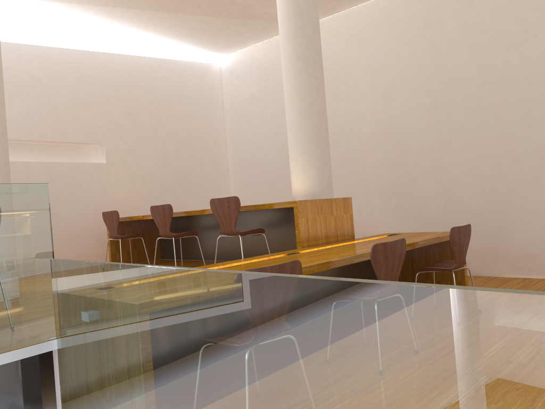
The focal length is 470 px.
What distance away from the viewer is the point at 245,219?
5.24m

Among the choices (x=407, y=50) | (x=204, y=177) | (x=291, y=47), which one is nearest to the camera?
(x=291, y=47)

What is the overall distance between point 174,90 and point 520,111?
4.89 metres

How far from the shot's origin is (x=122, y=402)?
1779 mm

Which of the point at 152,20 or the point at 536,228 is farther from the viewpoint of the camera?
the point at 152,20

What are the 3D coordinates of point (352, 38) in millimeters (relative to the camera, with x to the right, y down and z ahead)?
(1061, -2217, 6291)

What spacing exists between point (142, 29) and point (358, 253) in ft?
16.8

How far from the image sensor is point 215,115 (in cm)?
797

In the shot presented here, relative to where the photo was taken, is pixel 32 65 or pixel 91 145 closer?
pixel 32 65

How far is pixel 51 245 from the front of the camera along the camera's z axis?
2.35m

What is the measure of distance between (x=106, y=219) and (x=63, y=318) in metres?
3.48

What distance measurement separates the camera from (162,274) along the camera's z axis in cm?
150

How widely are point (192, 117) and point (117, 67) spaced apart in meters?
1.40

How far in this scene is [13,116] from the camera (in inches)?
224

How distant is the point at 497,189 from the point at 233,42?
176 inches

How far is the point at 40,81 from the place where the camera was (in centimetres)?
593

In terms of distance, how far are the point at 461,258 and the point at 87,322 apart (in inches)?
105

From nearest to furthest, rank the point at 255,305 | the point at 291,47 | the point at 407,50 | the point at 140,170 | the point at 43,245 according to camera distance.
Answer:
the point at 255,305 < the point at 43,245 < the point at 291,47 < the point at 407,50 < the point at 140,170

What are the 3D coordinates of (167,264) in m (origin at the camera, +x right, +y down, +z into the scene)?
(-1.26, 0.72, 5.68)

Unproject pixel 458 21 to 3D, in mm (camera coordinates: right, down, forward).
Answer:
(2095, -2059, 5316)

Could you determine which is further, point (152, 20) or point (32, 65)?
point (152, 20)

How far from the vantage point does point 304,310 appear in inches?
40.7

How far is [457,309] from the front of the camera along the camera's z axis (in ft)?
2.53
